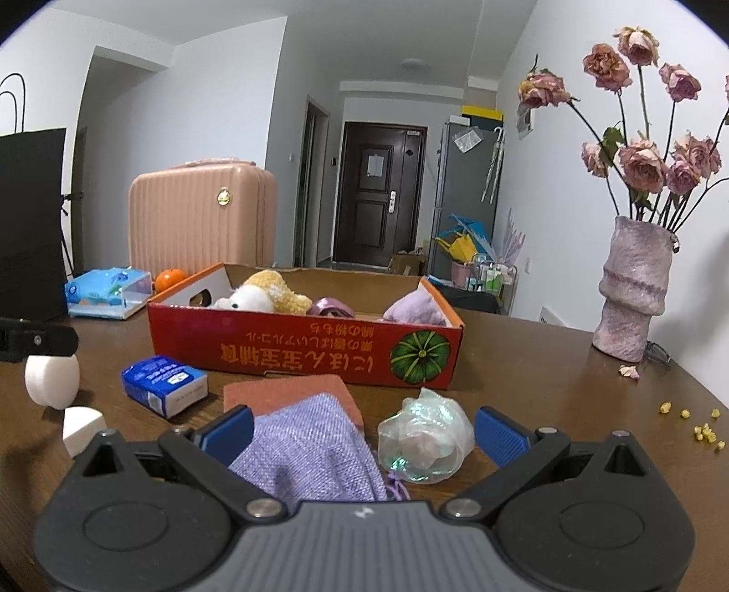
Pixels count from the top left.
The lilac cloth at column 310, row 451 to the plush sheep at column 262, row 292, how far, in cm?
~24.1 centimetres.
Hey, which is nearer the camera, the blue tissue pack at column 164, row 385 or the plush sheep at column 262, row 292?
The blue tissue pack.
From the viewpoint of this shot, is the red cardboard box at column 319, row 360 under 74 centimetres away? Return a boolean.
True
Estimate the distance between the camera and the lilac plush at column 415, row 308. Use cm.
~35.4 centimetres.
